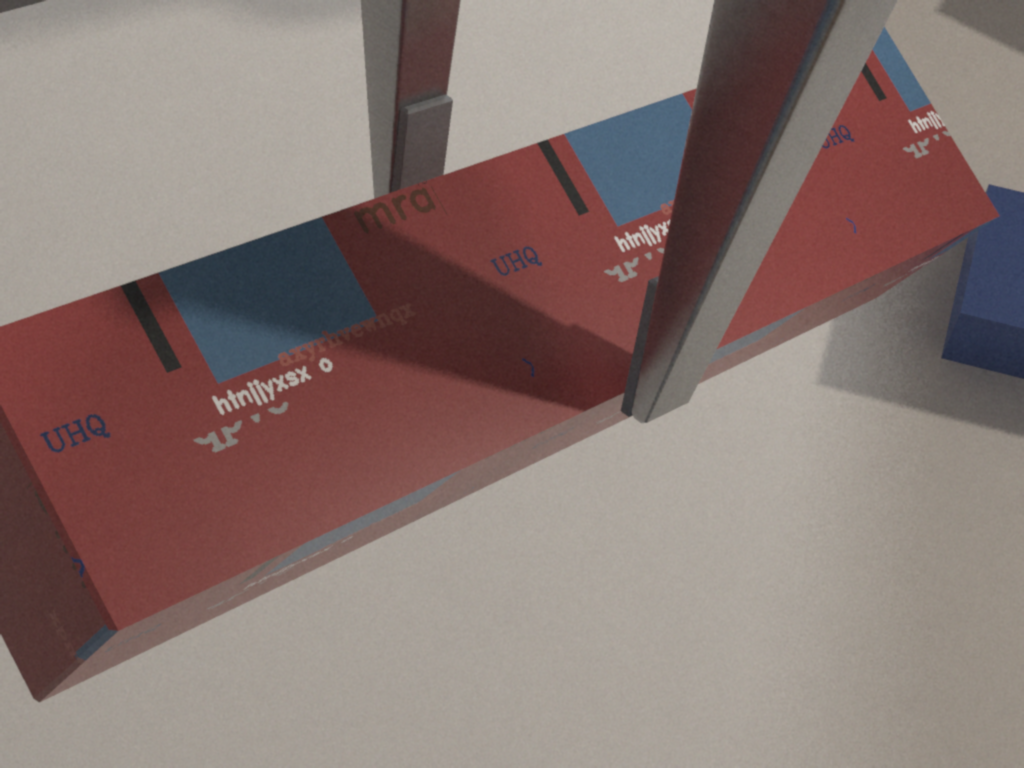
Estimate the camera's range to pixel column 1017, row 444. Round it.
0.57 m.
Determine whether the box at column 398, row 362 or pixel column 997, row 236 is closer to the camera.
The box at column 398, row 362.
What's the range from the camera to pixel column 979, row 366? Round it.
0.58 m.
